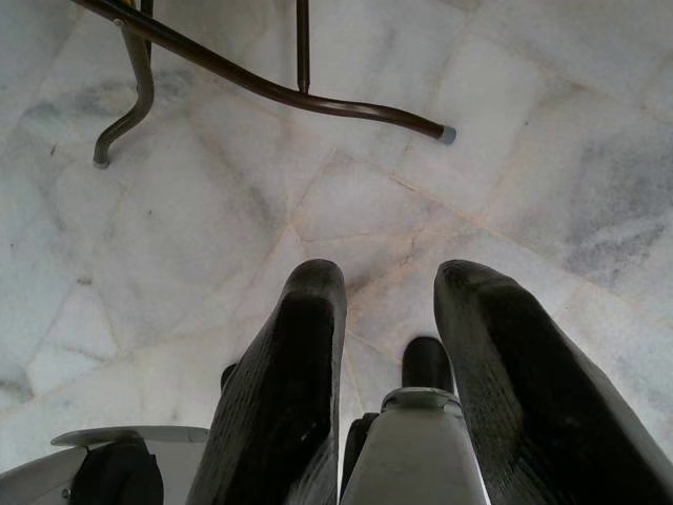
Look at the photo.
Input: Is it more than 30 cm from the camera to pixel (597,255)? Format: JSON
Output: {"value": true}
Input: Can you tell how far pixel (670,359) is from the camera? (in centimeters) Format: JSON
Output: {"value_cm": 56.4}
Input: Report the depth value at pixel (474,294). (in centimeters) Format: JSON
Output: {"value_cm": 7.7}
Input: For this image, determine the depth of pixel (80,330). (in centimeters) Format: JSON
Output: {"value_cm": 77.7}
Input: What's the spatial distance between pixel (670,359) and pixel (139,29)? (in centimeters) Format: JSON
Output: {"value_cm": 75.9}
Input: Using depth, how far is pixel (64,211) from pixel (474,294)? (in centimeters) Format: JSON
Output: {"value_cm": 93.7}
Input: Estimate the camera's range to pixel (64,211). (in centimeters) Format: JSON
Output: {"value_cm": 82.6}
